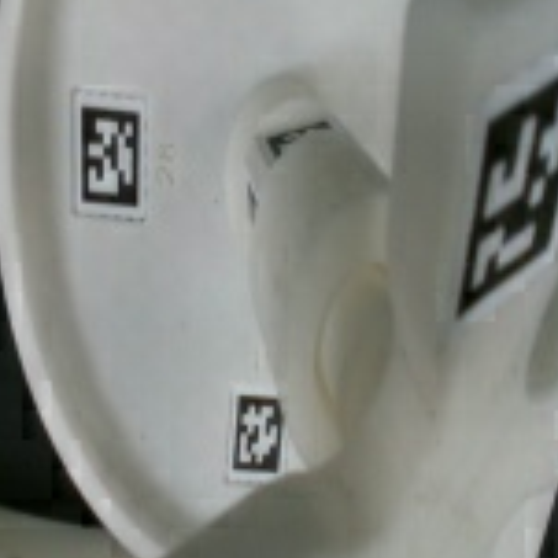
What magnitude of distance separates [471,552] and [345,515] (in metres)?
0.041

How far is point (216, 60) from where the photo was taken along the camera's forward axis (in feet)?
0.704

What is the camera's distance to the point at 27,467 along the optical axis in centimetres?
23.1

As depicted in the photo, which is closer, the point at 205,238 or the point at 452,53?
the point at 452,53

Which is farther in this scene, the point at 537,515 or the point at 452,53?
the point at 537,515

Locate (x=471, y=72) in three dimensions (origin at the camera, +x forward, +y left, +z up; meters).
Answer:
(0.078, -0.025, 0.015)

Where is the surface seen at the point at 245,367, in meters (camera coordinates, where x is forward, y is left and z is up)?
(0.239, 0.014, -0.021)

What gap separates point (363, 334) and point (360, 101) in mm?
107

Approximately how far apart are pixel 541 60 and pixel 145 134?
0.156 metres

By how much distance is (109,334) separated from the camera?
0.734 feet

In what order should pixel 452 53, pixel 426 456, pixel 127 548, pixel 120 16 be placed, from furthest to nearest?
pixel 127 548 → pixel 120 16 → pixel 426 456 → pixel 452 53

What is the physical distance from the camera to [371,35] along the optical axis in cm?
22.4

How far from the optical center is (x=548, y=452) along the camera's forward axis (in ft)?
0.448

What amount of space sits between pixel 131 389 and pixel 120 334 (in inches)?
0.56

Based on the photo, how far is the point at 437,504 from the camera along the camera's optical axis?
11.5cm

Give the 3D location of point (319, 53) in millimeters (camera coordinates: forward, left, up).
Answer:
(222, -15, 47)

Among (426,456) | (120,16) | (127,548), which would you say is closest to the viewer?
(426,456)

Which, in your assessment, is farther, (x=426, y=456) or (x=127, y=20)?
(x=127, y=20)

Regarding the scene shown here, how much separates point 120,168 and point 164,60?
0.091ft

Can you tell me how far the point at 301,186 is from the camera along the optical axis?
0.493 feet

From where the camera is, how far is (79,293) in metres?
0.218

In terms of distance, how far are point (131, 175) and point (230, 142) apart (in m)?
0.038

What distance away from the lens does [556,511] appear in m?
0.293
